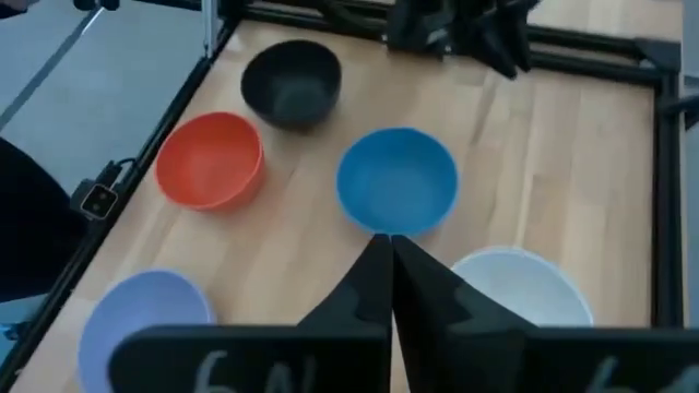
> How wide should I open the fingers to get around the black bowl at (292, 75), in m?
approximately 0.15 meters
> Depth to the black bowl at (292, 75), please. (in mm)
approximately 554 millimeters
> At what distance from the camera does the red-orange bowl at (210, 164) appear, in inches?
approximately 20 inches
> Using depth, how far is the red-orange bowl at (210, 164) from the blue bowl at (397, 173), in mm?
approximately 274 millimeters
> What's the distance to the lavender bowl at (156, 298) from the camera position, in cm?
approximately 43 centimeters
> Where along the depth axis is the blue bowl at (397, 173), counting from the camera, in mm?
approximately 487 millimeters
